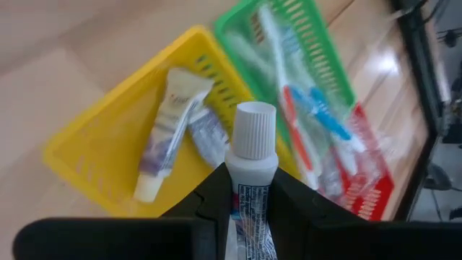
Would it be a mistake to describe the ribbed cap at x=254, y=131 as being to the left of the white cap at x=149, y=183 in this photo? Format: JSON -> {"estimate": "yes"}
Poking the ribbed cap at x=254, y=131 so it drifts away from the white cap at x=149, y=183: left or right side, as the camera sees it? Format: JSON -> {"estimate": "left"}
